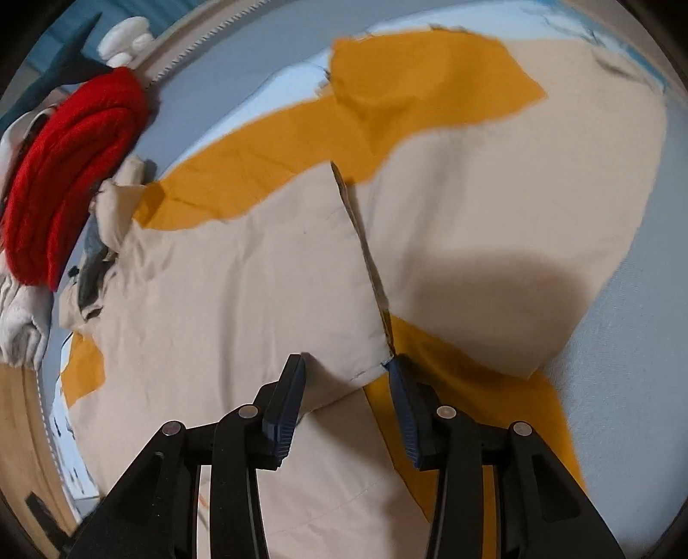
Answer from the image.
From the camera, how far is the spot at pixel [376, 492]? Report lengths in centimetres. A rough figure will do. About 11 centimetres.
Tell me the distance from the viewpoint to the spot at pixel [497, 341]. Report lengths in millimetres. About 99 millimetres.
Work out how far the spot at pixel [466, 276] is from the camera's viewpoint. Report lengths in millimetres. About 113 millimetres.
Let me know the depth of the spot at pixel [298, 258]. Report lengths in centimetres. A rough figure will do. About 15 centimetres.
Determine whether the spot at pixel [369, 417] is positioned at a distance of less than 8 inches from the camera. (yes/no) Yes.
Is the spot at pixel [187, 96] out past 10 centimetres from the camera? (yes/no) Yes.
